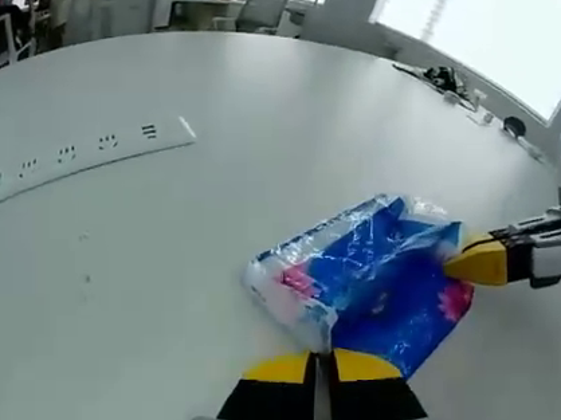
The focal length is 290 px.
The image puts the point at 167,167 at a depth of 8 in.
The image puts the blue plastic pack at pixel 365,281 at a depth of 5 in.
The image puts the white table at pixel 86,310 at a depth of 5 in.
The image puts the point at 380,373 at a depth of 3 in.
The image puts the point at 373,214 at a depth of 8 in.
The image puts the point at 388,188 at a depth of 10 in.
